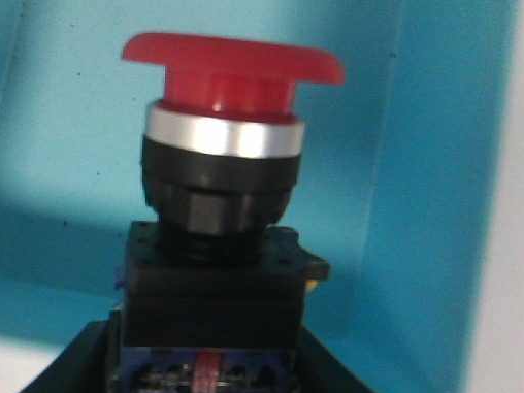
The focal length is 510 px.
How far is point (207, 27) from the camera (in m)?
0.300
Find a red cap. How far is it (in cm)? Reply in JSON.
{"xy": [240, 79], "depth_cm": 8.5}
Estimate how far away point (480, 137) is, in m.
0.206
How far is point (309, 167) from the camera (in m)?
0.302
